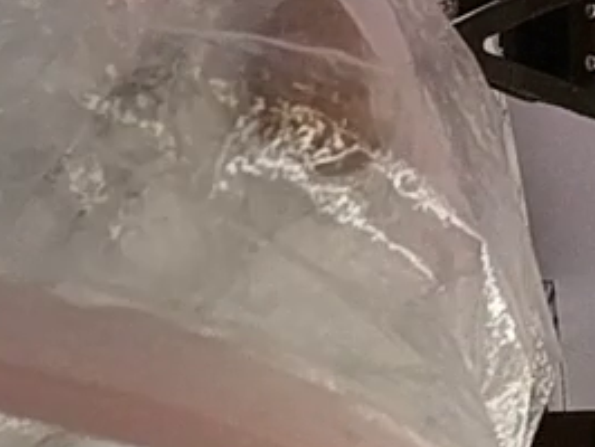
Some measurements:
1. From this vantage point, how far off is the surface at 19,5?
17.5 centimeters
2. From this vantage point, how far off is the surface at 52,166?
17.9 centimeters
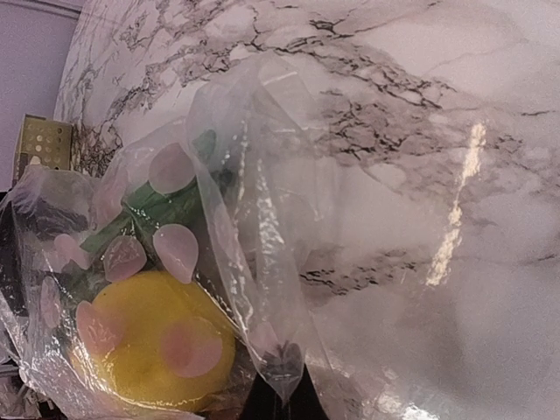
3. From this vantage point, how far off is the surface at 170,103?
18.9 centimeters
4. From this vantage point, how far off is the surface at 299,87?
12.3 centimeters
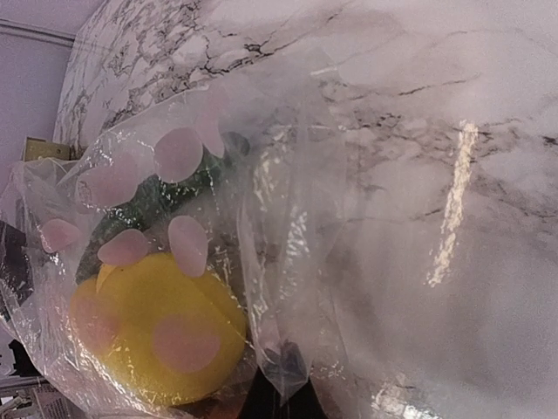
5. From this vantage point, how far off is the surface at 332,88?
11.9 centimeters
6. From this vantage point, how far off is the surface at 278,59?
13.7 centimeters
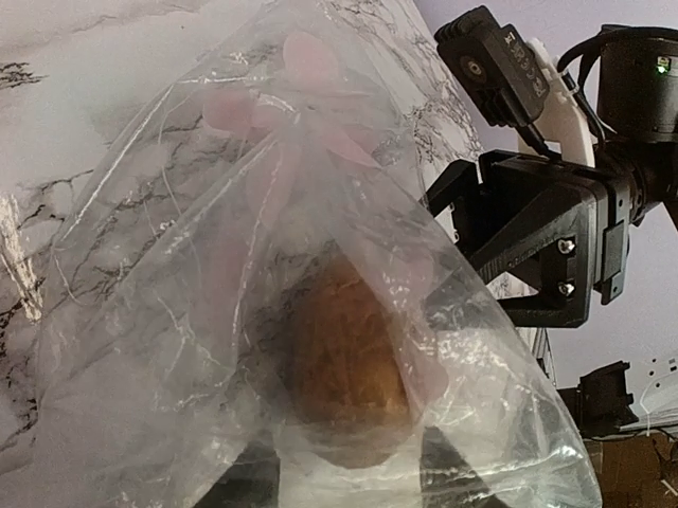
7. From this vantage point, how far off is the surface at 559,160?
16.0 centimeters
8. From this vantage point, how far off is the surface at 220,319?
12.7 centimeters
